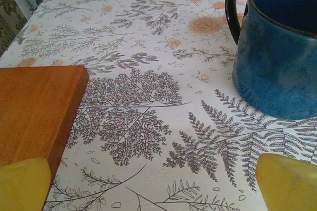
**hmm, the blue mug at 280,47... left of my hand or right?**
Confirmed: right.

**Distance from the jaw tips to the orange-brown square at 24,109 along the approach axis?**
96 mm or so.

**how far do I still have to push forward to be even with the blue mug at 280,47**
57 mm ahead.

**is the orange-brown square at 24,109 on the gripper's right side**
No

